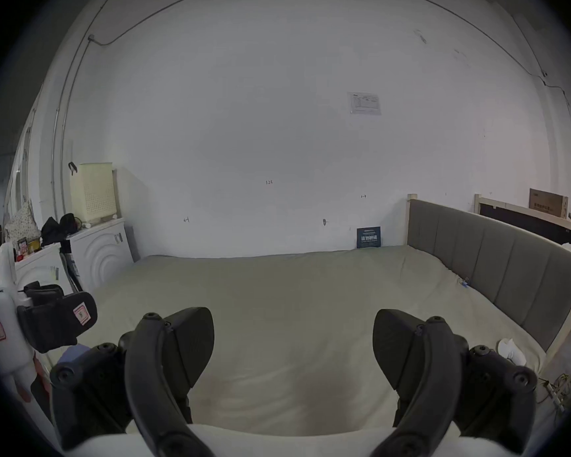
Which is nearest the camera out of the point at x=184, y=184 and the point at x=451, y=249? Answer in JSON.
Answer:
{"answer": "point at x=451, y=249"}
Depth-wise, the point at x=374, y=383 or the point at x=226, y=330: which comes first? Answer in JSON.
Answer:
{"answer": "point at x=374, y=383"}
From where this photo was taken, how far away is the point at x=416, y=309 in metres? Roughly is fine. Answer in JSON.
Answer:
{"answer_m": 0.51}
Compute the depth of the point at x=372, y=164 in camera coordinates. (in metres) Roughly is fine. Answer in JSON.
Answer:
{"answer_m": 1.10}
